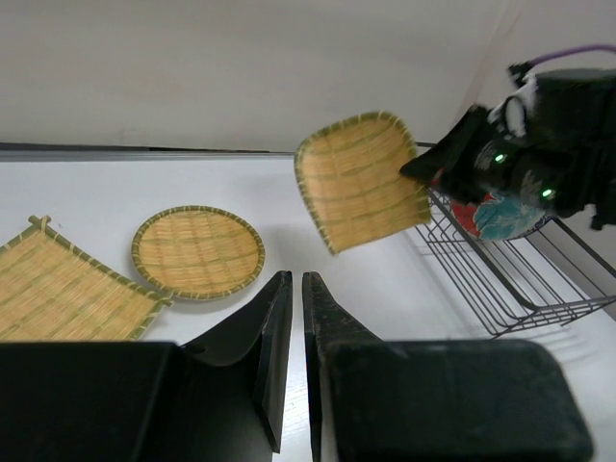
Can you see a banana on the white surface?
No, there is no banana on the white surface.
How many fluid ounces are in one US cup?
8 fluid ounces
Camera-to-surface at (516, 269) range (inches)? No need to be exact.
29 inches.
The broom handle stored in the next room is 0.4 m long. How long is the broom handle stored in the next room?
The broom handle is 0.4 m long.
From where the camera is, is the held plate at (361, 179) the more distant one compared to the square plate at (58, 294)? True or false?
True.
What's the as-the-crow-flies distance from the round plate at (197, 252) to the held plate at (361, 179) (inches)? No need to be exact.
10 inches.
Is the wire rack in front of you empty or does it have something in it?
The wire rack has something colorful in it.
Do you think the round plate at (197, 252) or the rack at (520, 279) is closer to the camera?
The round plate.
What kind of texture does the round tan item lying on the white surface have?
It has a woven, bamboo-like texture.
